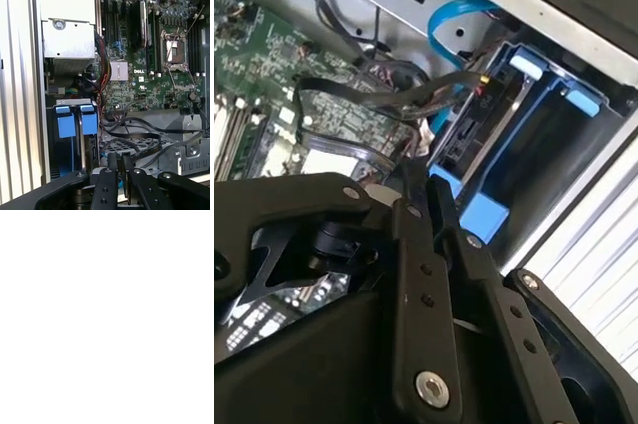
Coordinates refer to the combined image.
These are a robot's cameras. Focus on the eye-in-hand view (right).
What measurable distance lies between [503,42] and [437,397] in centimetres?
17.8

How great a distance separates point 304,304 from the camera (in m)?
0.459

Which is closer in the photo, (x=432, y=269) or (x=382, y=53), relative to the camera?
(x=432, y=269)

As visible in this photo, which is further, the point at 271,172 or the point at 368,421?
the point at 271,172

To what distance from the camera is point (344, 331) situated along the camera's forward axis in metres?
0.077

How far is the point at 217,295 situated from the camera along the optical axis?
6.6cm

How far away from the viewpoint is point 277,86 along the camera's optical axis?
37.7 centimetres

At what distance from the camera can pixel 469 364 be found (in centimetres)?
8.4

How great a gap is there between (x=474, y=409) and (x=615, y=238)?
35.2 centimetres

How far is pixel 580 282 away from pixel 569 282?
0.011m

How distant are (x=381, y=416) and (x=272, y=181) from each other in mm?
61

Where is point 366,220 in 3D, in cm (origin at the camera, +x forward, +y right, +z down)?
(11.7, -1.7, 0.2)

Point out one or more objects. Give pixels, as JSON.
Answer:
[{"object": "light blue cable", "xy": [451, 17]}]

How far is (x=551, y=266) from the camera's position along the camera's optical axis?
0.413 m

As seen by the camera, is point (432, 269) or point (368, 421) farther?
point (432, 269)

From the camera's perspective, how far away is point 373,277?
0.102 meters

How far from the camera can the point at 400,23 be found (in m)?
0.342

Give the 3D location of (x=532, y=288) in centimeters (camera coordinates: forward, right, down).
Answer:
(11.6, 2.9, 2.1)
